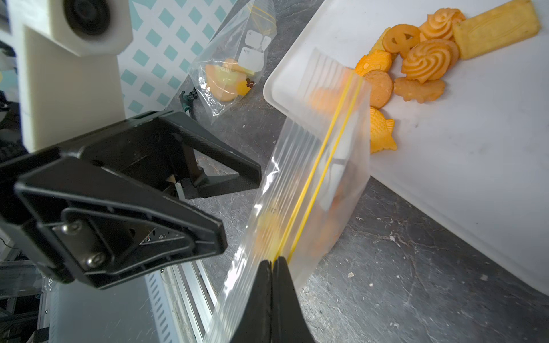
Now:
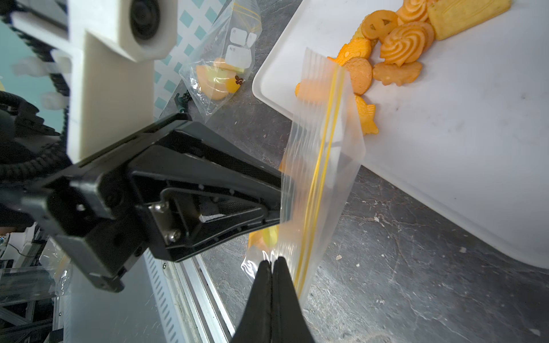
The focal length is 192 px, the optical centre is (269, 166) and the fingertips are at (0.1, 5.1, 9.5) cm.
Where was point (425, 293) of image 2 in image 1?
[442, 320]
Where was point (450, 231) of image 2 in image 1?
[471, 256]
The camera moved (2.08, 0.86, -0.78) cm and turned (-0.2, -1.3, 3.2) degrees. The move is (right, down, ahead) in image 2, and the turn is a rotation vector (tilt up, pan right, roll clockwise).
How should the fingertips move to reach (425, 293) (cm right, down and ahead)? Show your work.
Same point in image 1: (442, 320)
Lens distortion: small
Without the rotation = (442, 320) rotated by (0.2, 1.3, -3.2) degrees = (458, 312)
Parallax in x = 458 - 425 = 33 px
Pixels from centre = 458 - 269 = 189 px
Depth = (focal length × move right - pixels from centre × move ahead) / parallax = (192 × 2.08 - 189 × (-0.78)) / 33 = (399.36 - (-147.42)) / 33 = 546.78 / 33 = 16.6 cm
Right of the camera ≈ 13.5 cm
Down from the camera ≈ 10.3 cm
Offset = (right, down, depth) - fingertips = (13.5, 10.3, 16.6) - (0.1, 5.1, 9.5) = (13.4, 5.2, 7.1) cm
Between the fingers? no
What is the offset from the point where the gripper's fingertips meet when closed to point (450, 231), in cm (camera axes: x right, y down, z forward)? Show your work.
Same point in image 1: (471, 256)
Lens distortion: small
Without the rotation = (471, 256) rotated by (0.2, 1.3, -3.2) degrees = (485, 246)
Parallax in x = 485 - 450 = 35 px
Pixels from centre = 485 - 269 = 216 px
Depth = (focal length × move right - pixels from centre × move ahead) / parallax = (192 × 2.08 - 216 × (-0.78)) / 35 = (399.36 - (-168.48)) / 35 = 567.84 / 35 = 16.2 cm
Right of the camera ≈ 15.3 cm
Down from the camera ≈ 5.1 cm
Offset = (right, down, depth) - fingertips = (15.3, 5.1, 16.2) - (0.1, 5.1, 9.5) = (15.2, 0.0, 6.7) cm
Between the fingers? no
